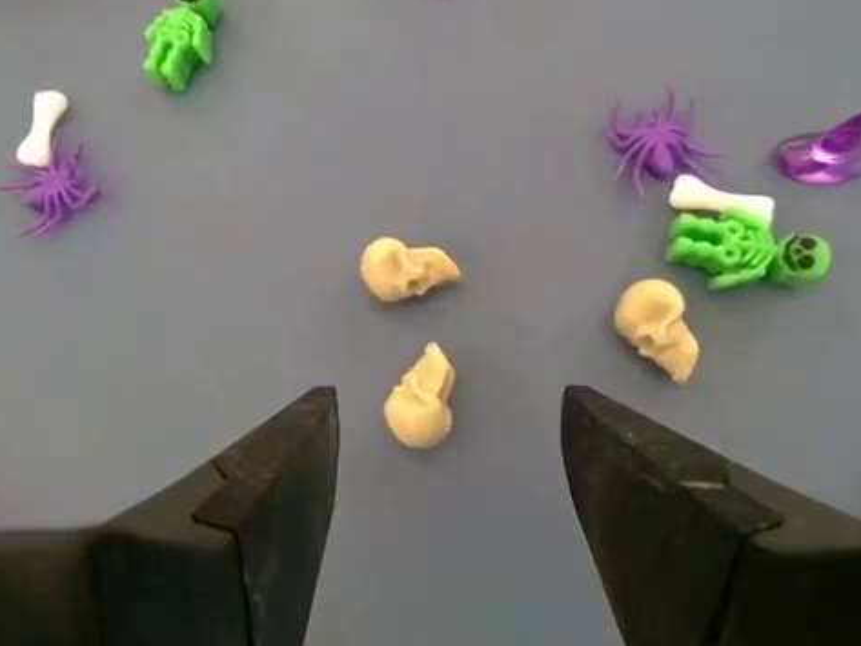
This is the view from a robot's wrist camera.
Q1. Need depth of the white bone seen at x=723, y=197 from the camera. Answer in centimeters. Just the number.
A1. 14.9

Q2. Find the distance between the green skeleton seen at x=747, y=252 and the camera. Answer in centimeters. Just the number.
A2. 14.1

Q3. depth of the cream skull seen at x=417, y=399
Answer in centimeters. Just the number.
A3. 14.0

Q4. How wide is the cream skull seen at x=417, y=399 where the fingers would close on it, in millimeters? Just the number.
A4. 15

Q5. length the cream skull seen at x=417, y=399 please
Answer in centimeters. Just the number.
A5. 2.1

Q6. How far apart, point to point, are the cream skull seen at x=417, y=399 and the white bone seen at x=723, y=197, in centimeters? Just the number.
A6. 9.2

